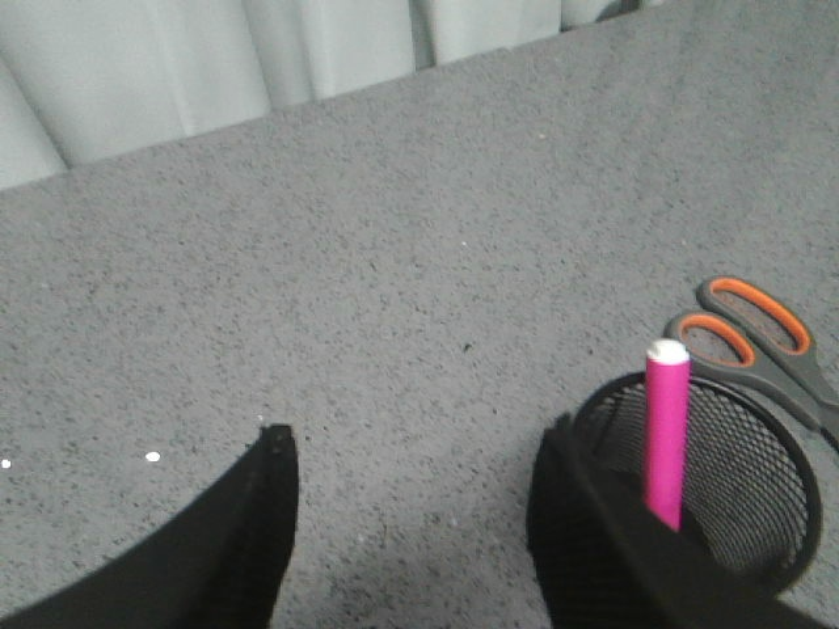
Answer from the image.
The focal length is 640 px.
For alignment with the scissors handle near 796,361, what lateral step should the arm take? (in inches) My estimate is 8.6 in to the right.
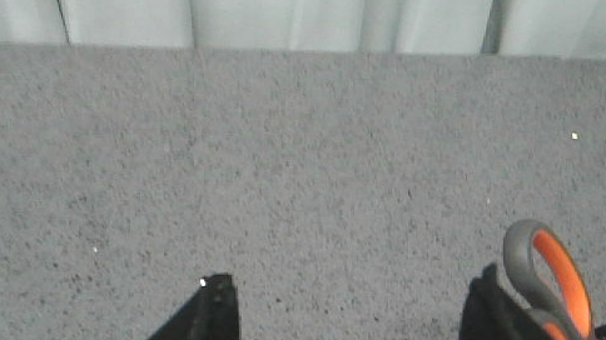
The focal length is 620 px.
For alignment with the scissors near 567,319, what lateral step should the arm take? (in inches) My estimate is 3.5 in to the right.
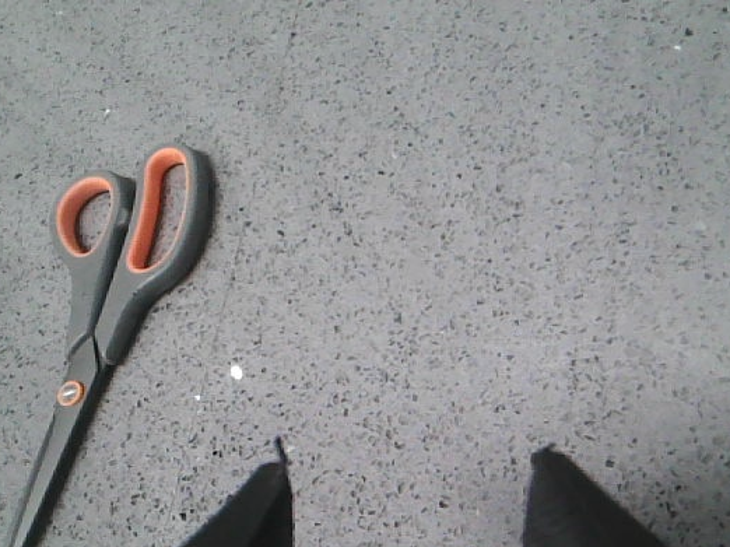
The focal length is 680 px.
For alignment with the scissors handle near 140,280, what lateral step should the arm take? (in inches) My estimate is 4.5 in to the left.
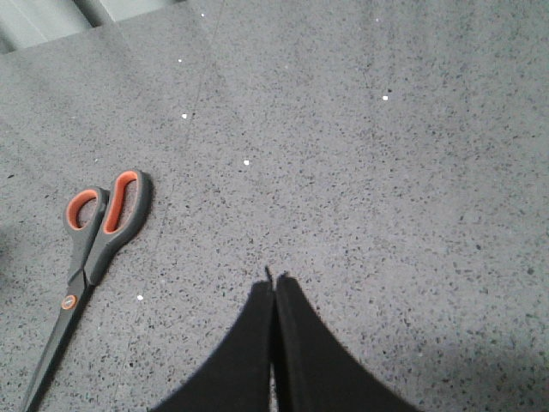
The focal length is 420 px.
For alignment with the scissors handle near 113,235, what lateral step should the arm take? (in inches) My estimate is 4.8 in to the left.
